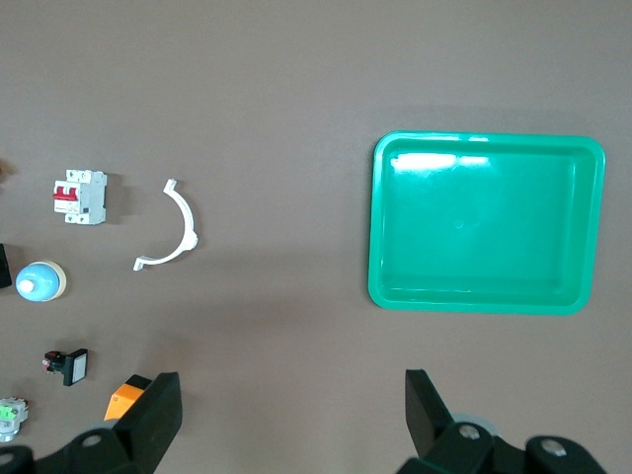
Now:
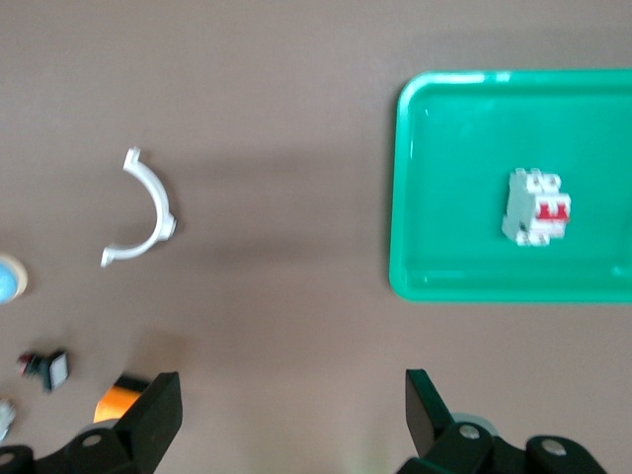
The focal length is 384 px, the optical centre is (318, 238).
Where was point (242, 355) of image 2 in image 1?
[242, 358]
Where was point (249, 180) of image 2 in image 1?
[259, 207]
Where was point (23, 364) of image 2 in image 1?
[47, 362]
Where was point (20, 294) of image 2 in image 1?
[57, 296]
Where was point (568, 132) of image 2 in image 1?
[503, 180]
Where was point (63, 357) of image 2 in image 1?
[84, 356]
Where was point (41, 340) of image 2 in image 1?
[68, 339]
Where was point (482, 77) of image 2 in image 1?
[438, 137]
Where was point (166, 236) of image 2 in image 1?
[189, 249]
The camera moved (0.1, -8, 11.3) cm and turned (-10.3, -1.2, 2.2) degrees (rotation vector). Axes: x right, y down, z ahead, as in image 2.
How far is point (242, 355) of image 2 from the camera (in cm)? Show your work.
Match in image 1: (242, 358)
Lens distortion: small
Corrected for the turn = (242, 358) rotated by (10.3, 1.2, -2.2) degrees = (256, 288)
Shift in y = 288 - 355 = -67 px
Pixels from centre = 288 - 238 = 50 px
Depth = (focal length · move down - pixels from centre · move ahead) / shift = (384 · (-8) - 50 · 11.3) / (-67) = (-3072 - 565) / (-67) = -3637 / (-67) = 54.3 cm
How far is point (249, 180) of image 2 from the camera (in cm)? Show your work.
Match in image 1: (259, 207)
Lens distortion: small
Corrected for the turn = (259, 207) rotated by (10.3, 1.2, -2.2) degrees = (263, 138)
Shift in y = 138 - 180 = -42 px
Pixels from centre = 138 - 238 = -100 px
Depth = (focal length · move down - pixels from centre · move ahead) / shift = (384 · (-8) - (-100) · 11.3) / (-42) = (-3072 - (-1130)) / (-42) = -1942 / (-42) = 46.2 cm
